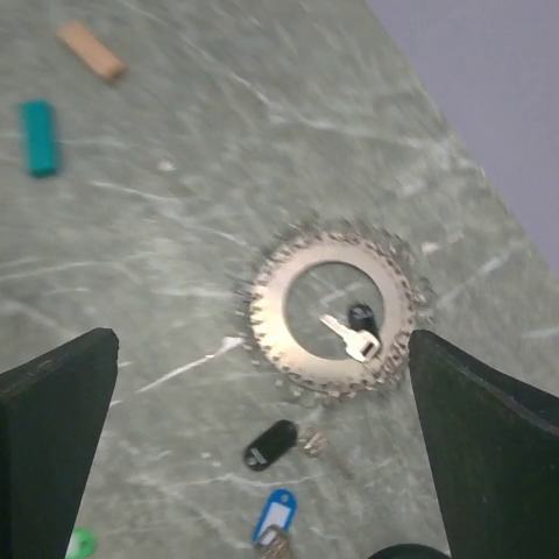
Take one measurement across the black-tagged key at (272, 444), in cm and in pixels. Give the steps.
Actual span ≈ 4.9 cm
Endpoints: (247, 465), (296, 425)
Apparent span = √((296 − 247)² + (465 − 425)²) = 63 px
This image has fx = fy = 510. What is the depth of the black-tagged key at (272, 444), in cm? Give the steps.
Depth = focal length × actual span / apparent span = 510 × 4.9 / 63 = 39.7 cm
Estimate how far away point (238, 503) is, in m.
0.39
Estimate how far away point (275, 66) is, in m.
0.51
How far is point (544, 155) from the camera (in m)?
0.41
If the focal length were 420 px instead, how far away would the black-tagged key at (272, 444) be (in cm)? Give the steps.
Depth = focal length × actual span / apparent span = 420 × 4.9 / 63 = 32.7 cm
